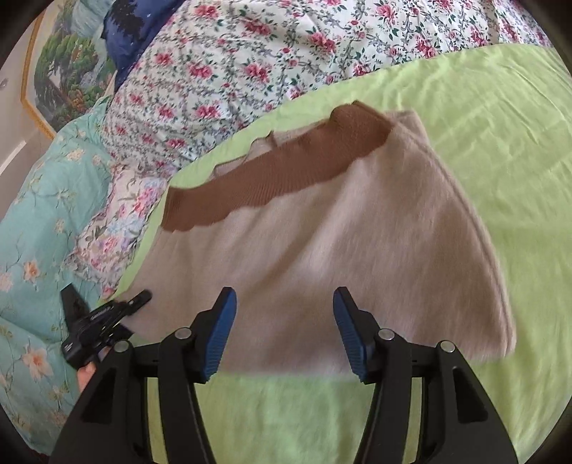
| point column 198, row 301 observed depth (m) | 0.228 |
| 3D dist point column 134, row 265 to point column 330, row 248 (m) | 0.531 |
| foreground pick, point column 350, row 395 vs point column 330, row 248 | point column 350, row 395 |
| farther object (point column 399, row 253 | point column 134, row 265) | point column 134, row 265 |
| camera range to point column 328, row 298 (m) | 0.154 |
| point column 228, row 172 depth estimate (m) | 0.342 |
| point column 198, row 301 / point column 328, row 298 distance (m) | 0.150 |
